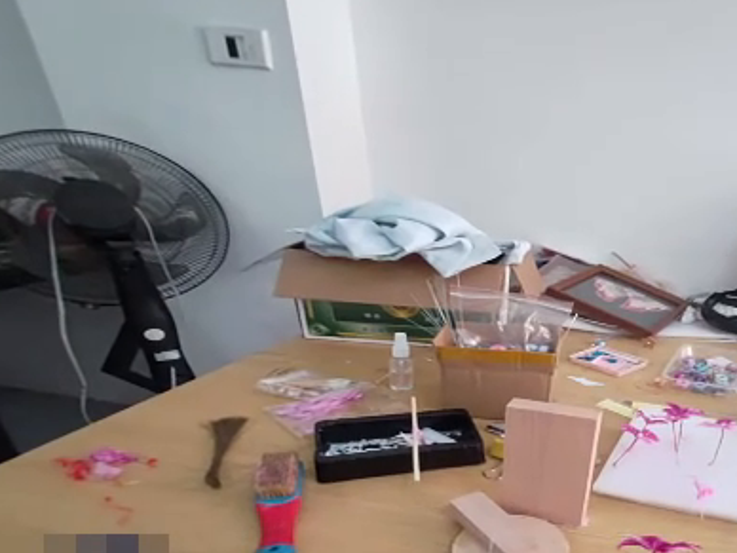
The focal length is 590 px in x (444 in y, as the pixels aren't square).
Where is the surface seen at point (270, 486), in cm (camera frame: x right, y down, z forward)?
(-8.8, 24.1, 54.1)

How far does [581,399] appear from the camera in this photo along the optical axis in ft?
2.426

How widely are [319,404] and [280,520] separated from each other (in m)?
0.251

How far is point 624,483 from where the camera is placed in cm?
50.5

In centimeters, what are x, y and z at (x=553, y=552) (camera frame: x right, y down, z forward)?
(13.0, 28.3, 40.7)

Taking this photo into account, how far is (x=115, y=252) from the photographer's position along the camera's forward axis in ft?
4.319

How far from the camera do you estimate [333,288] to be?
88.9cm

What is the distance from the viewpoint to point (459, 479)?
1.838 feet

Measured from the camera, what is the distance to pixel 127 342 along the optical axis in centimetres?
178.2

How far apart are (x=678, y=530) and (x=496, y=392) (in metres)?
0.289

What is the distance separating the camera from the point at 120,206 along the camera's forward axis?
4.296ft

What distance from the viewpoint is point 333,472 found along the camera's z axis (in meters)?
0.592

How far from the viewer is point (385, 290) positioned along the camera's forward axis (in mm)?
847

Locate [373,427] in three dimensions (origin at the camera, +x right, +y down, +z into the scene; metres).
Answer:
(-0.001, 0.219, 0.675)
